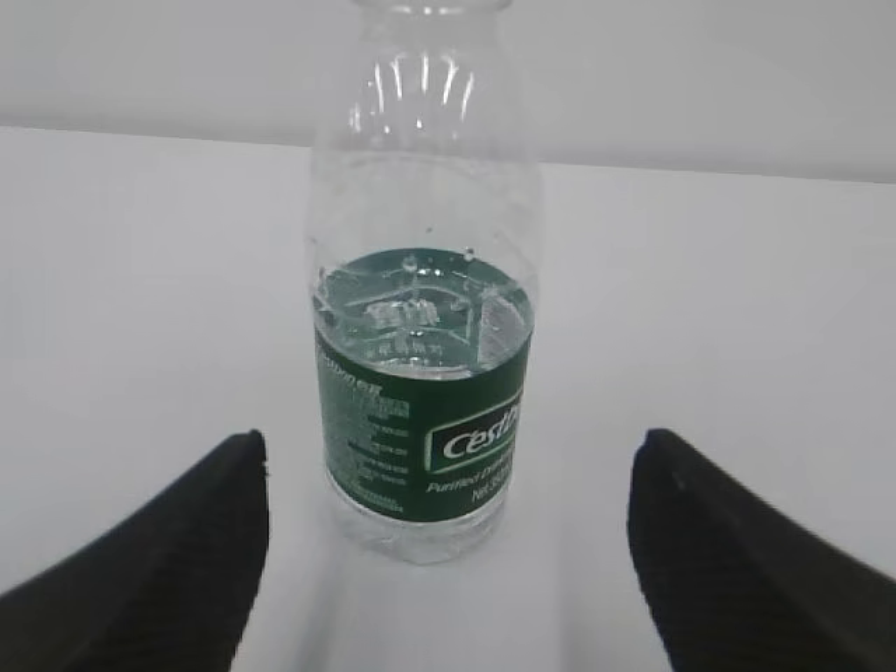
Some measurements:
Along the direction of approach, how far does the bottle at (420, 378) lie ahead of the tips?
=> Depth-wise, along the approach, the bottle at (420, 378) lies in front of the fingers by 3.9 centimetres.
